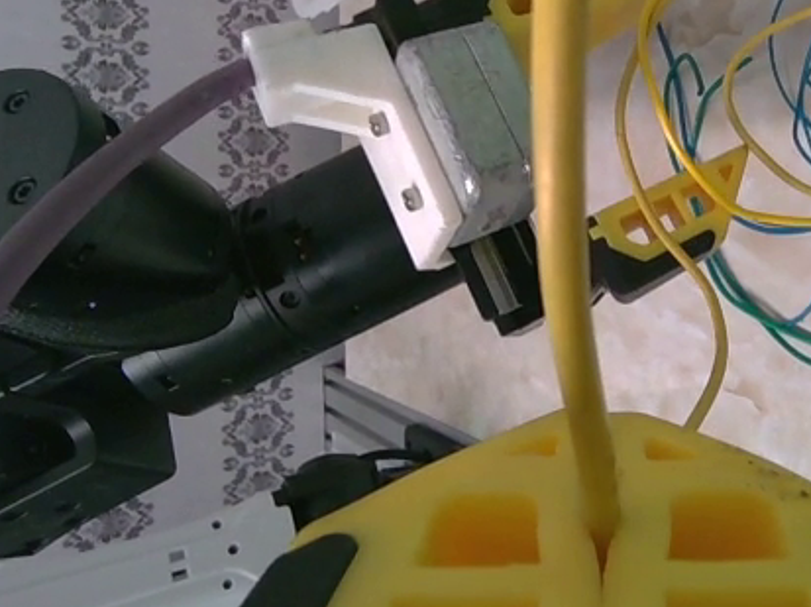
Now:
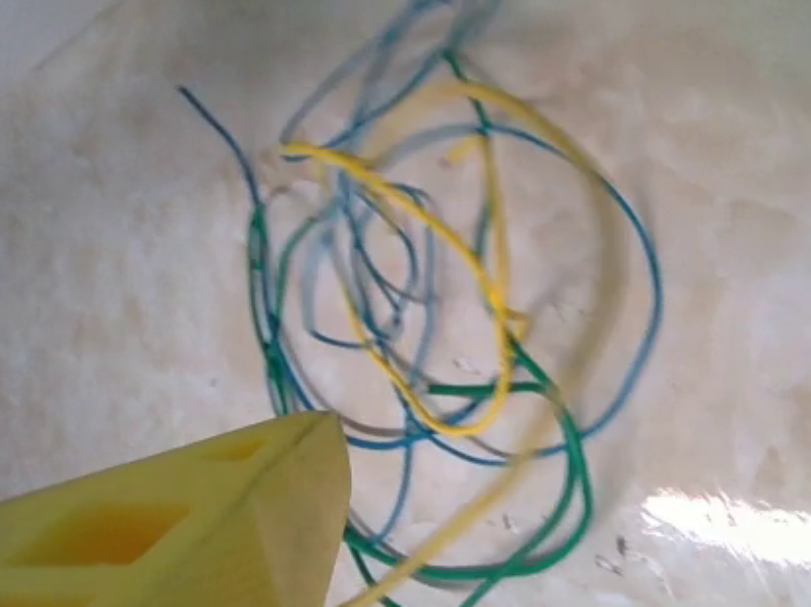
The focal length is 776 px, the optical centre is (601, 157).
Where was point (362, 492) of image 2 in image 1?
[777, 286]
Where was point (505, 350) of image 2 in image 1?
out of view
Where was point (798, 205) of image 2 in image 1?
out of view
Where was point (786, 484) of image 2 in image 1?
out of view
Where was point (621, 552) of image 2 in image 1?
out of view
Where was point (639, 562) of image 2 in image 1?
out of view
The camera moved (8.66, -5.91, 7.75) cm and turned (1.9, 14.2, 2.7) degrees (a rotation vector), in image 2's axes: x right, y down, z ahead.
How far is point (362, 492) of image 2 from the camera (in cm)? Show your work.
Same point in image 1: (777, 286)
Lens distortion: small
Without the rotation = (777, 286) rotated by (-1.9, -14.2, -2.7) degrees = (589, 305)
Shift in x = 589 − 362 = 227 px
Pixels from centre = 589 − 601 = -12 px
Depth = (focal length × move right − pixels from centre × move ahead) ÷ shift = (776 × 8.66 − (-12) × 7.75) ÷ 227 = (6720.16 − (-93)) ÷ 227 = 6813.16 ÷ 227 = 30.0 cm
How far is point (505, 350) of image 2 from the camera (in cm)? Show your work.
Same point in image 1: out of view, so can't triangulate
Estimated depth ≈ 24.7 cm
